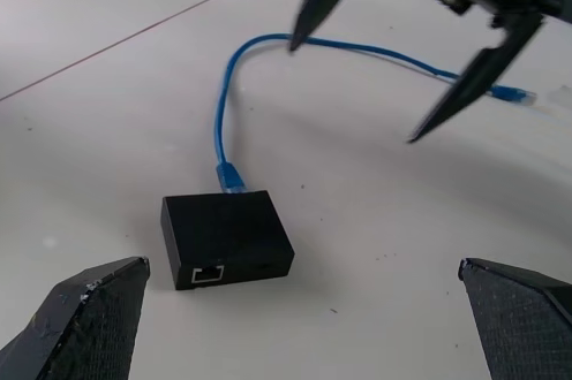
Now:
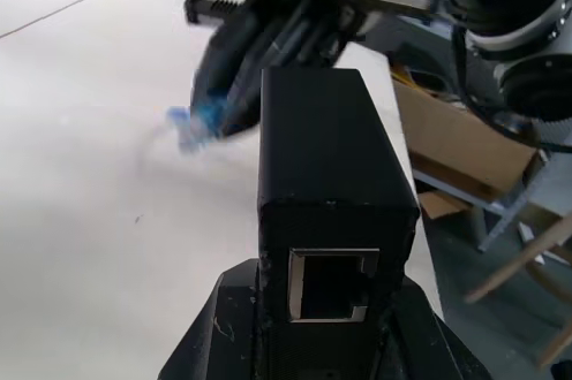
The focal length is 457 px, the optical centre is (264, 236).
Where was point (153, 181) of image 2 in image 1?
[318, 148]
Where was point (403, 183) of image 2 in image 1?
on the gripper
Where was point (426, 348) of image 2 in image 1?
on the gripper
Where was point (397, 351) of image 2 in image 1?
on the gripper
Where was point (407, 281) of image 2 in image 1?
on the gripper
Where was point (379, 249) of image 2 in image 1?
on the gripper
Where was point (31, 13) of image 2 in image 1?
out of view
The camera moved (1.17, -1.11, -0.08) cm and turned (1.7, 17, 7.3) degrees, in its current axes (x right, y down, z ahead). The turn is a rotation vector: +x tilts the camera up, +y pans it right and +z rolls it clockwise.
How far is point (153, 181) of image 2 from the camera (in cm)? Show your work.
Match in image 1: (318, 148)
Lens distortion: small
Corrected for the turn = (318, 148) rotated by (-1.7, -17, -7.3) degrees = (171, 164)
Parallax in x = 171 - 153 = 18 px
Pixels from centre = 171 - 264 = -93 px
Depth = (focal length * move right - pixels from centre * move ahead) / parallax = (457 * 1.17 - (-93) * (-0.08)) / 18 = (534.69 - 7.44) / 18 = 527.25 / 18 = 29.3 cm
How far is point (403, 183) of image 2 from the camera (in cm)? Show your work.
Match in image 1: it moves with the camera, so can't triangulate
Depth ~ 6.9 cm
